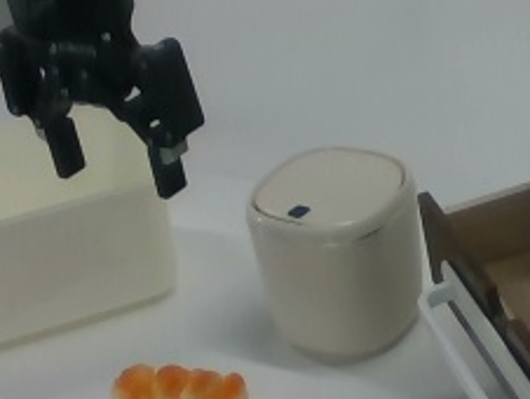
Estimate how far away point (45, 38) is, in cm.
85.3
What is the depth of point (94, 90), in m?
0.881
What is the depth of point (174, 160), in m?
0.897
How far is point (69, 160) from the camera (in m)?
0.959
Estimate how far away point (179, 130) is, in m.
0.869
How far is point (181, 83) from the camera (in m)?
0.869
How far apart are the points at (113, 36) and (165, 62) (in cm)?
3.6
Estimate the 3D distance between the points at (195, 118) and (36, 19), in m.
0.111
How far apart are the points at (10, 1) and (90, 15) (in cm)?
5.0
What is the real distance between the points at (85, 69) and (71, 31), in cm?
3.2
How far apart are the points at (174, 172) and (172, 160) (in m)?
0.008
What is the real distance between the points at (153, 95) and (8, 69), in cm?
12.6
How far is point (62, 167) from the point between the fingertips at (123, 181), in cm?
4.6
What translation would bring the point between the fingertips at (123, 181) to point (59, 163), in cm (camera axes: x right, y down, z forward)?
-4.4, -1.3, 1.0
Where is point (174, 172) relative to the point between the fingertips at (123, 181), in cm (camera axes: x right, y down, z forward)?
4.0, -0.3, -4.3
